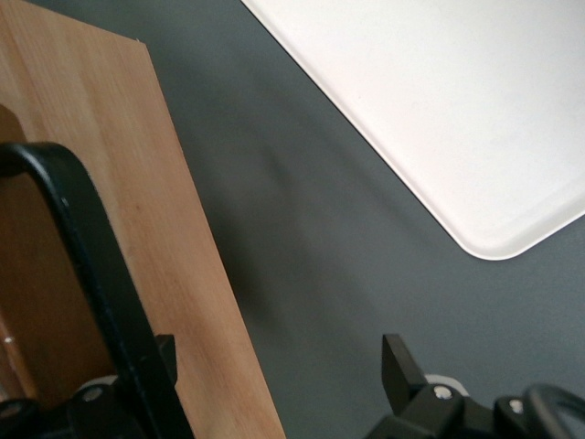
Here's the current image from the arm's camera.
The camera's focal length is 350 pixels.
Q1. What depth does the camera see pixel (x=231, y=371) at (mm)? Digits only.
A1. 188

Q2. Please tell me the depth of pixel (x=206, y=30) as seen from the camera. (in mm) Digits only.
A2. 356

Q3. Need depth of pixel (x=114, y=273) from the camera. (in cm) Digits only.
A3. 9.7

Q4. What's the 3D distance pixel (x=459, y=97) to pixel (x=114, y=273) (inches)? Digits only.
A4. 11.7

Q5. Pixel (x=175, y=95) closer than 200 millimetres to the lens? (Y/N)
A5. N.

